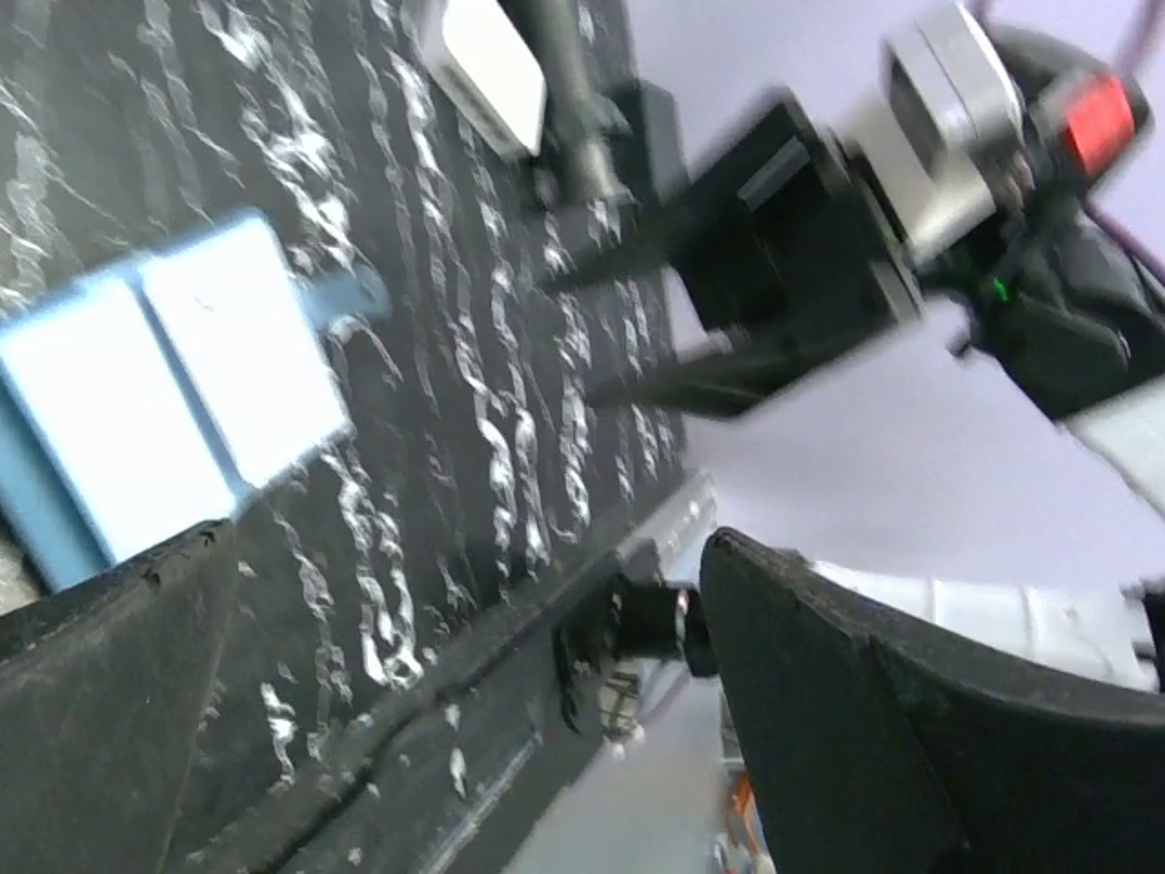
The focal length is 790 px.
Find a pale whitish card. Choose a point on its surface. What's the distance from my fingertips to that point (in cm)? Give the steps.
Where the fingertips would meet: at (464, 538), depth ~ 14.9 cm
Pale whitish card: at (221, 290), depth ~ 29.9 cm
Forward = object depth - fingertip depth = 29.9 - 14.9 = 15.0 cm
Right of the fingertips ~ -9.5 cm
Down from the fingertips ~ -7.6 cm
Straight-line distance = sqrt(forward**2 + right**2 + down**2) = sqrt(15.0**2 + (-9.5)**2 + (-7.6)**2) = 19.3 cm
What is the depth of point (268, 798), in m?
0.334
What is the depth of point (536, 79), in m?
0.532
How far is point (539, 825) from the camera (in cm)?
52.5
